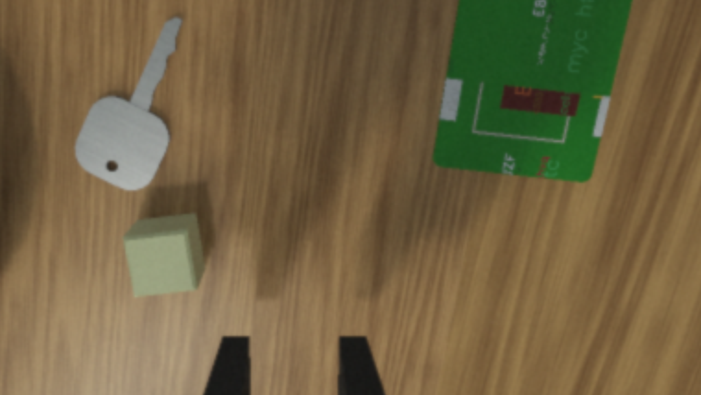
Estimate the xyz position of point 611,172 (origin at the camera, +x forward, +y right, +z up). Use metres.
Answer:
(0.214, 0.087, 0.009)

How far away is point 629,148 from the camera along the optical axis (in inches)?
8.38

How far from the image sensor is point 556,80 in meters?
0.203

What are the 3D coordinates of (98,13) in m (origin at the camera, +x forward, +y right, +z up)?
(0.185, -0.080, 0.058)

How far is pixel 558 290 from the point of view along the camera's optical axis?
0.224 metres

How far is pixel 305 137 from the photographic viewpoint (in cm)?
20.1

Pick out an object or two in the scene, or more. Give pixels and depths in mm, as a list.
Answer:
- key [130,126]: 192 mm
- card [537,34]: 199 mm
- block [165,255]: 186 mm

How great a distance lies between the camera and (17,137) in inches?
7.56

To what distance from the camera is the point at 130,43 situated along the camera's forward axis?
0.188 m

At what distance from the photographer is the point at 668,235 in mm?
222

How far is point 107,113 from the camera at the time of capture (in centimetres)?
19.0
